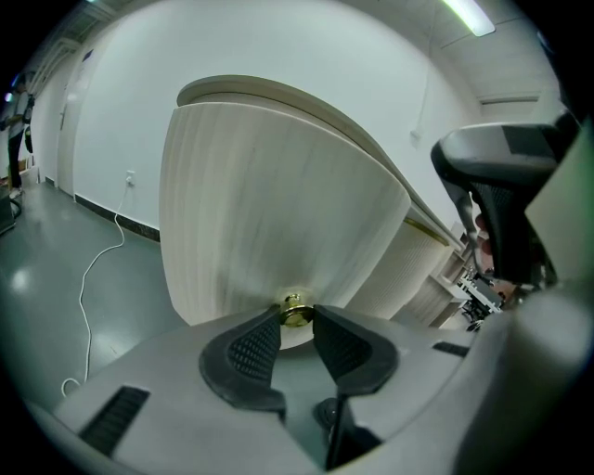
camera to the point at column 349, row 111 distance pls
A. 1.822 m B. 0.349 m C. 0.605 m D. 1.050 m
C
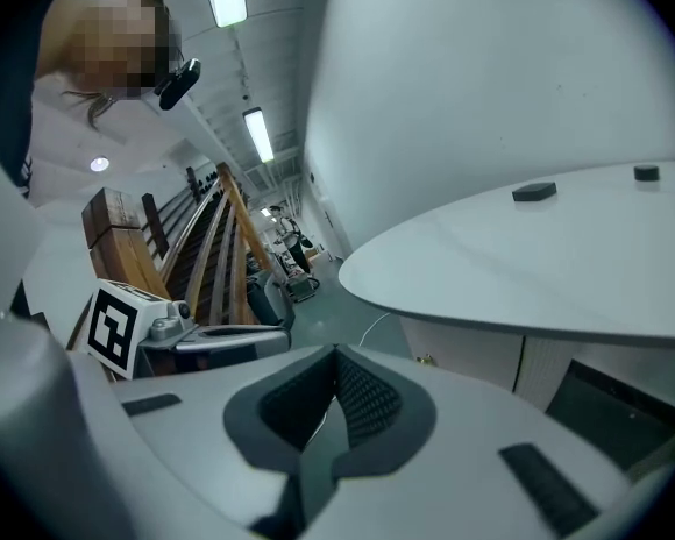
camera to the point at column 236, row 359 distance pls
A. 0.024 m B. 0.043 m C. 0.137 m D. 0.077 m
C
